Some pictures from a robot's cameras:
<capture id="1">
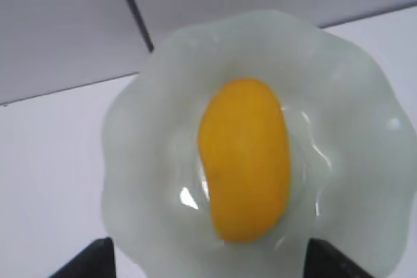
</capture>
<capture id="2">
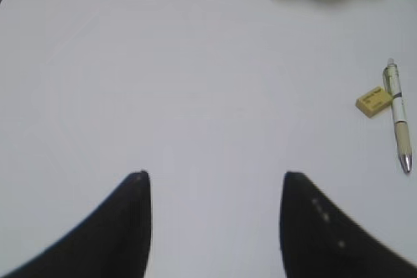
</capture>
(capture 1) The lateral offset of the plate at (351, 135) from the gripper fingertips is 4.2 in to the right.
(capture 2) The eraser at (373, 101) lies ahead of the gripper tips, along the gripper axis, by 11.7 in.
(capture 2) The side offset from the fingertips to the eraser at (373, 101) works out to 6.6 in to the right.
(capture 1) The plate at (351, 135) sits 10.6 in from the camera.
